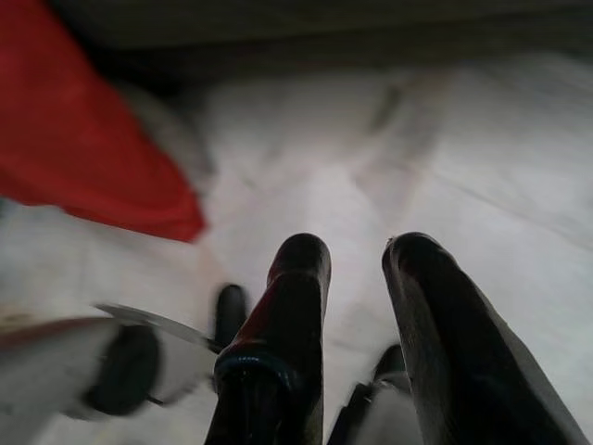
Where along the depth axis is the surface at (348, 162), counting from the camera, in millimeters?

Approximately 673 mm.

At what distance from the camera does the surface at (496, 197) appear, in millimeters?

Approximately 587 mm.

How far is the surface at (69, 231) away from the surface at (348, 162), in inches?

Approximately 24.6 in.

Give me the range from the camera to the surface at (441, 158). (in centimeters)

Approximately 62.0 cm.

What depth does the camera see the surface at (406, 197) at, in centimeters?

Approximately 61.8 cm.

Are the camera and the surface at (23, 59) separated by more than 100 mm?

Yes.

